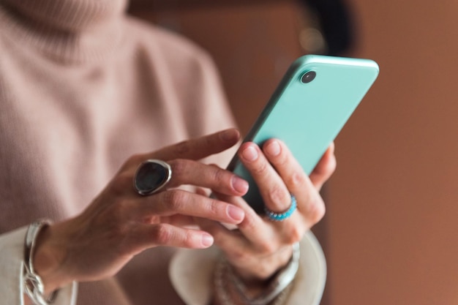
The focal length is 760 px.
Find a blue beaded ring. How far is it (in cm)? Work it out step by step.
Pixel: (283, 214)
Edges: (268, 218), (296, 205)
Size in pixels = √((296 - 268)² + (218 - 205)²) = 31 px
Physical size ≈ 2.2 cm
Distance from the camera = focal length · physical size / size in pixels = 760 · 2.2 / 31 = 53.9 cm
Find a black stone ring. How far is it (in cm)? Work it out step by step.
Pixel: (151, 176)
Edges: (135, 189), (167, 164)
Size in pixels = √((167 - 135)² + (189 - 164)²) = 41 px
Physical size ≈ 2.9 cm
Distance from the camera = focal length · physical size / size in pixels = 760 · 2.9 / 41 = 53.8 cm
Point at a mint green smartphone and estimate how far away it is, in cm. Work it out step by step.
Pixel: (309, 110)
Edges: (243, 197), (356, 59)
Size in pixels = √((356 - 243)² + (197 - 59)²) = 178 px
Physical size ≈ 12.0 cm
Distance from the camera = focal length · physical size / size in pixels = 760 · 12.0 / 178 = 51.2 cm
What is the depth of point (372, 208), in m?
0.58
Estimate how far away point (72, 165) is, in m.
0.70
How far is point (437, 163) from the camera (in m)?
0.55
